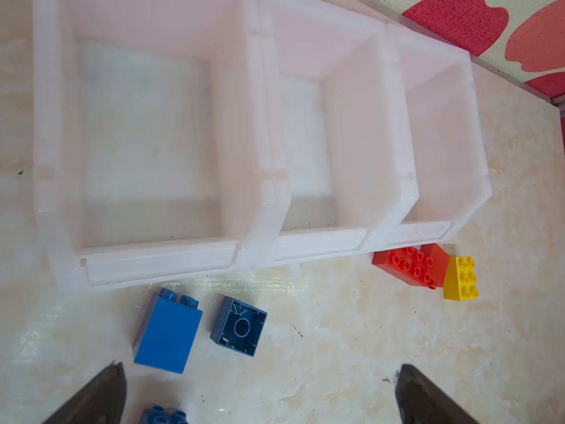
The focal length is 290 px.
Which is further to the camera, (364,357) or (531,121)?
(531,121)

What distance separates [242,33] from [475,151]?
0.244 meters

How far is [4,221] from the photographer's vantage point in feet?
0.549

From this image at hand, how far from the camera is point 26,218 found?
0.568 ft

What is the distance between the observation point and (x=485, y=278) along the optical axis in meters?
0.408

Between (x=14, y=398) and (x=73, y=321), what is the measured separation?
0.157 feet

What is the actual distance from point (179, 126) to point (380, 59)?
0.169 meters

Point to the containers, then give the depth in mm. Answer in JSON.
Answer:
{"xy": [265, 140], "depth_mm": 176}

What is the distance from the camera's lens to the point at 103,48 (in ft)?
0.674

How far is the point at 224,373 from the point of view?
0.222 m

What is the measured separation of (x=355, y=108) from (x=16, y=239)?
0.270m

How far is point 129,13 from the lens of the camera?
0.605 feet

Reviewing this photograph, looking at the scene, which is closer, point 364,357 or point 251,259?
point 251,259

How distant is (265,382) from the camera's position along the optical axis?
9.37 inches

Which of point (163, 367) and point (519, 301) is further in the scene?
point (519, 301)

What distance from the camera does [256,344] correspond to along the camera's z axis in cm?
21.5

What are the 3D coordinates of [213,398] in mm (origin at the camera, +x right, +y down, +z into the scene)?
(-53, 133, 216)

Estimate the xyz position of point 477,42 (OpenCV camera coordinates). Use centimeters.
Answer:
(30.3, -24.9, 48.0)
